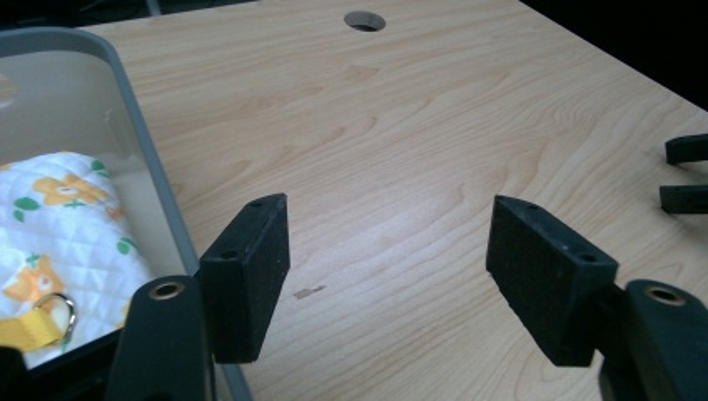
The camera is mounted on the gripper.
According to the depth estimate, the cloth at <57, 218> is 17.5 cm from the camera.
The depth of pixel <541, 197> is 28.3 cm.
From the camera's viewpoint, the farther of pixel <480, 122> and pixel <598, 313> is pixel <480, 122>.
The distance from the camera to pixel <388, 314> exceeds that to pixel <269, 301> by 12.7 cm.
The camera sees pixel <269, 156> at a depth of 27.7 cm.
